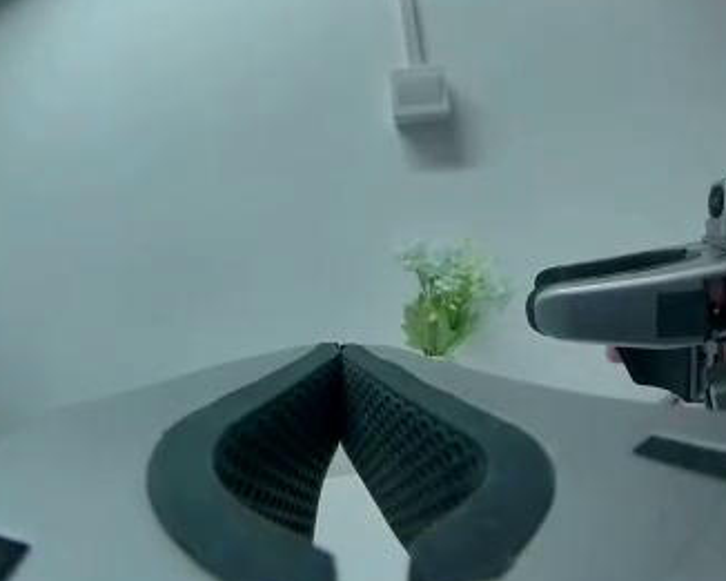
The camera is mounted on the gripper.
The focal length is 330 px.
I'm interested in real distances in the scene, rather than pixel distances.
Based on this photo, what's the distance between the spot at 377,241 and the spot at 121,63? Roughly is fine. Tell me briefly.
They're about 0.75 m apart.
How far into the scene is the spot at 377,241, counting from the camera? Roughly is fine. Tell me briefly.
That's 0.53 m.
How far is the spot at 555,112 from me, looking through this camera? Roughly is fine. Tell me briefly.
0.46 m from the camera.
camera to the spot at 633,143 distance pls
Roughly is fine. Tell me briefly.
It's 0.44 m away.
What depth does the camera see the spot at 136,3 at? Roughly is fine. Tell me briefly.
Depth: 0.53 m.
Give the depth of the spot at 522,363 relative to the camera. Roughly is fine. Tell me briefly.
It's about 0.53 m away.
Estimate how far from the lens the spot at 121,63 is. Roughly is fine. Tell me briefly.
The depth is 0.56 m.
